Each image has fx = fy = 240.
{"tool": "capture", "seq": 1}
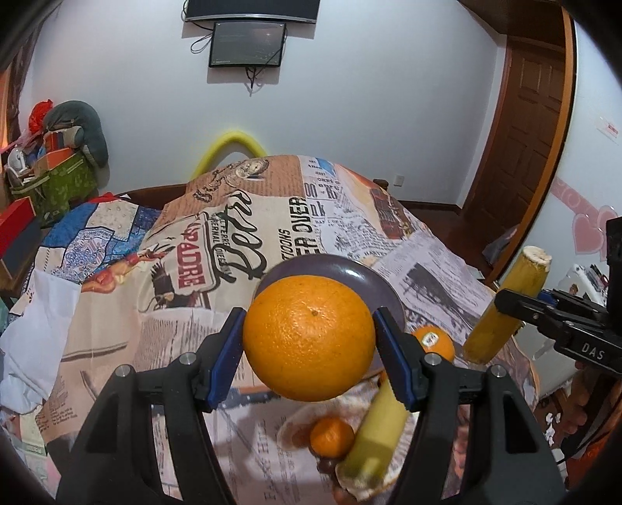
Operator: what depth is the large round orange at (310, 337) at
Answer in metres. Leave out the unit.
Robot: 0.089
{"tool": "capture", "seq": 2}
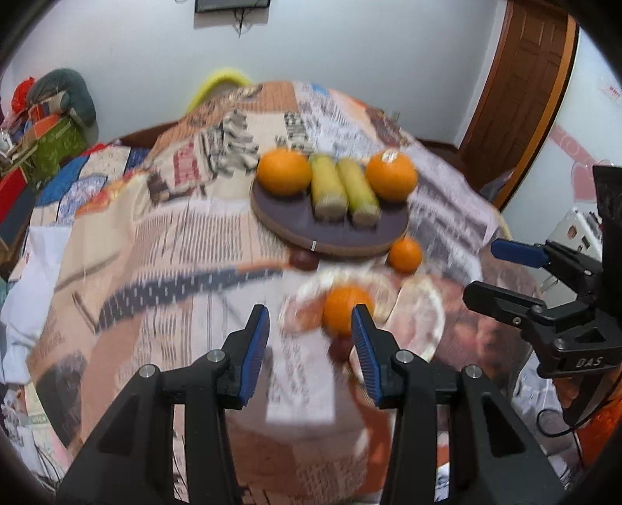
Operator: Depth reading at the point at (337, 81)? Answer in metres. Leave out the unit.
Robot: 1.290
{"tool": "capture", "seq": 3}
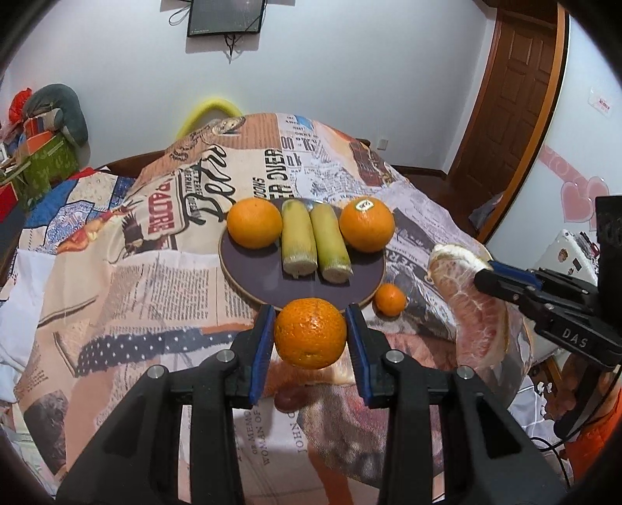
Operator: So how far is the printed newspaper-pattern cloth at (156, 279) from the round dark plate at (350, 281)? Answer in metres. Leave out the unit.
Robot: 0.213
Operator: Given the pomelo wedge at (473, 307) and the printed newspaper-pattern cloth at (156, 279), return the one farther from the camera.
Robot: printed newspaper-pattern cloth
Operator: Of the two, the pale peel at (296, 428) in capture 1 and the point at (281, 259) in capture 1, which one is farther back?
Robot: point at (281, 259) in capture 1
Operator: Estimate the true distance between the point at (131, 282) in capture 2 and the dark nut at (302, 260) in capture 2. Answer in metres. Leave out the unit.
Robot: 0.167
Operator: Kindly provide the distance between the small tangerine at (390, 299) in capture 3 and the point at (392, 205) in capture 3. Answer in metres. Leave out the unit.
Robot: 0.229
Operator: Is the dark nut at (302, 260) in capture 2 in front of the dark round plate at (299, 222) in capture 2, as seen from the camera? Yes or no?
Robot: Yes.
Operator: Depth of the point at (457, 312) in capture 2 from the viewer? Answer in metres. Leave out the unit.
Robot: 0.199
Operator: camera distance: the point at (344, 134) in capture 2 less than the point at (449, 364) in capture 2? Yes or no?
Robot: No.
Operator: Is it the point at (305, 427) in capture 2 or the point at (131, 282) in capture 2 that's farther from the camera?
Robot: point at (131, 282) in capture 2
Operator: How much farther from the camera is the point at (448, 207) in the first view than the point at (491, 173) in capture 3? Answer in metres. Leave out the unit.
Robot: 0.577
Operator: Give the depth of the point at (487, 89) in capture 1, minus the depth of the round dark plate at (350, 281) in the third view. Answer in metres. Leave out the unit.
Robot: 1.097
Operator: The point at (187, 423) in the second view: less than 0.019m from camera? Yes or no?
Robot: No.
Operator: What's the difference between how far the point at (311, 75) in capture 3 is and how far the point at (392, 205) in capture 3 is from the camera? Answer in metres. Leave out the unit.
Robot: 0.793
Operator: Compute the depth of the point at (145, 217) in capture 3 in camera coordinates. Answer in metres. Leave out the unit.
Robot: 0.280
